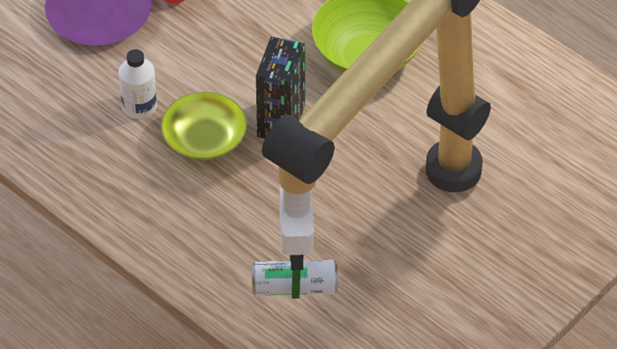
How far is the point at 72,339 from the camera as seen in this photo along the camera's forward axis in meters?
4.62

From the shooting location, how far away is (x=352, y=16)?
422.2 cm

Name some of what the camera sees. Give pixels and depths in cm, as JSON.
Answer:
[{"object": "box", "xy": [280, 83], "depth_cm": 394.8}, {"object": "bottle", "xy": [137, 86], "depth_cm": 403.6}]

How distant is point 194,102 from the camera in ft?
13.45

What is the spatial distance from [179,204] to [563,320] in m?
0.68

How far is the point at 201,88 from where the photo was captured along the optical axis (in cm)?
414.9

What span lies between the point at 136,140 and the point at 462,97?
0.60 meters

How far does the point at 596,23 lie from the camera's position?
202.15 inches

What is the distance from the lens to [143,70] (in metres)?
4.03

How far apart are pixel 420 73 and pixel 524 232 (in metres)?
0.39

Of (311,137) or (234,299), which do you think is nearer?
(311,137)

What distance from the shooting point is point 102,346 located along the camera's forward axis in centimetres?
461.3

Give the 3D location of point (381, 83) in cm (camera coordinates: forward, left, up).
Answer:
(351.5, -10.9, 13.6)

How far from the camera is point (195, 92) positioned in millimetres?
4095

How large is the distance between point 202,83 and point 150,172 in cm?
21.6

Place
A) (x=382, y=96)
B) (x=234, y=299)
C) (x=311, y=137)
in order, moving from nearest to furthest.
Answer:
(x=311, y=137) → (x=234, y=299) → (x=382, y=96)

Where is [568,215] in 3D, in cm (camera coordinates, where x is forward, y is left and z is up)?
(397.9, -43.8, -6.9)

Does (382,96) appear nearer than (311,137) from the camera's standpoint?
No
